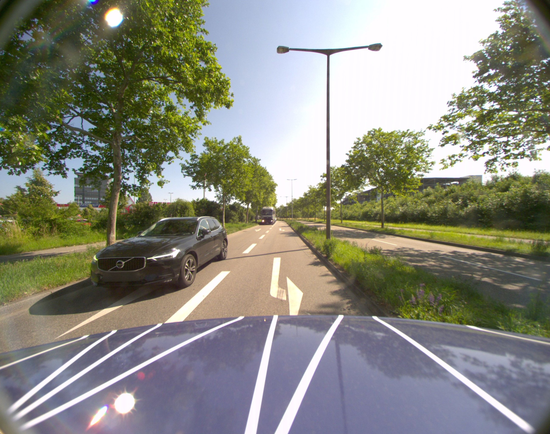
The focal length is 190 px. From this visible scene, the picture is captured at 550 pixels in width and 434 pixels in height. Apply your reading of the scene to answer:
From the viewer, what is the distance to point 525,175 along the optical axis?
2346cm

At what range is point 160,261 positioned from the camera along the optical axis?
3.80 metres

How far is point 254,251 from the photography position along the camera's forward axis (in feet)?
31.8

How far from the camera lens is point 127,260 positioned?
368 cm

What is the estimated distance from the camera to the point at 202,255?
522 cm

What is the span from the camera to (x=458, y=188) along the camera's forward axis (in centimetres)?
2802

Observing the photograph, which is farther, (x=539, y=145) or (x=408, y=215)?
(x=408, y=215)

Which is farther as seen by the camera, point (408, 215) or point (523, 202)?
point (408, 215)

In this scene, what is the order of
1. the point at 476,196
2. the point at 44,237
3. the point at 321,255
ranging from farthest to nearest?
the point at 476,196, the point at 44,237, the point at 321,255

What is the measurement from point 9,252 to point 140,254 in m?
11.2

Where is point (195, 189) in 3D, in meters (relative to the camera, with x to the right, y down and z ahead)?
(-8.51, -3.13, 20.49)

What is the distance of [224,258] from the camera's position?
23.9ft

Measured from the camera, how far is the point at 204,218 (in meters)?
34.3

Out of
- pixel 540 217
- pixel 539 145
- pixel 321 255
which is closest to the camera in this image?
pixel 321 255

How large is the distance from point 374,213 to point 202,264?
4829cm

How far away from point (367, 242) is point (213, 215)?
29122 millimetres

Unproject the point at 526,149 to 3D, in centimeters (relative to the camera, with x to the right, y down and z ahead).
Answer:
(1309, -365, 1012)

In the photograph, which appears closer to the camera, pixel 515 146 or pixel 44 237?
pixel 515 146

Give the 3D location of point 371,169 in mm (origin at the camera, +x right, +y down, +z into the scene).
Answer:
(9568, -5049, 19488)

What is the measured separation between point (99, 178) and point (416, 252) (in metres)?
16.1

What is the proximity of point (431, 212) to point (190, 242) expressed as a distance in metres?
35.8

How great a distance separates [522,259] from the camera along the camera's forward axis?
755cm

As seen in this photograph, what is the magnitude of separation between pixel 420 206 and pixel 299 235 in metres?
30.0
